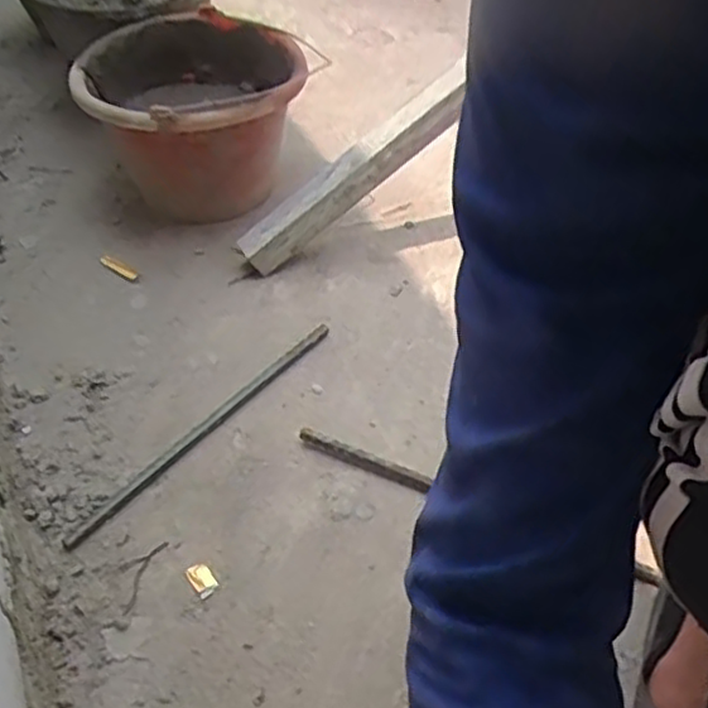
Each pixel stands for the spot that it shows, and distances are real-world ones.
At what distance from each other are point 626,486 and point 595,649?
7.8 centimetres

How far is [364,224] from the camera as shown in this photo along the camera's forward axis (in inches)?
35.08

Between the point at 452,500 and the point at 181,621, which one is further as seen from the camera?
the point at 181,621

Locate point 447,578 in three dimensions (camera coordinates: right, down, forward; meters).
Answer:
(0.038, 0.093, 0.328)

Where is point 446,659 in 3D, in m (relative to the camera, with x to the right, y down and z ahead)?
(0.038, 0.125, 0.327)

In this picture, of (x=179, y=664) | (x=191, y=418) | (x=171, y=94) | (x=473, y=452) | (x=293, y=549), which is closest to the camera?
(x=473, y=452)

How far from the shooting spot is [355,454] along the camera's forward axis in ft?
2.18

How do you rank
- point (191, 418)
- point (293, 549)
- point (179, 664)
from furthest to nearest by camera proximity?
point (191, 418) > point (293, 549) > point (179, 664)

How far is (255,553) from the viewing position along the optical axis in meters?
0.61

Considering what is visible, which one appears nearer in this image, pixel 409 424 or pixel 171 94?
pixel 409 424

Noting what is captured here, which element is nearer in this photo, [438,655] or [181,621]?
[438,655]

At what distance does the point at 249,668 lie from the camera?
0.55m

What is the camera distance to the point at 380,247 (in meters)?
0.88

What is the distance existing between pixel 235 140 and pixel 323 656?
53.7 cm

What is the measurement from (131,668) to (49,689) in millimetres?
54

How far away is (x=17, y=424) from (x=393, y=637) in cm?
37.6

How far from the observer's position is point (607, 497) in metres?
0.28

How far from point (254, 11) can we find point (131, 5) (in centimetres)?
41.4

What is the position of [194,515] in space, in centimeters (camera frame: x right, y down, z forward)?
(-12.7, 12.9, 63.5)

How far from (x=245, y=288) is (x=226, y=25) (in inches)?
13.14

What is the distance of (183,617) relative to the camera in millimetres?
577

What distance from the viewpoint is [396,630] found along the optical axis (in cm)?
57.4

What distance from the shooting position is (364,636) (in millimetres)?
569
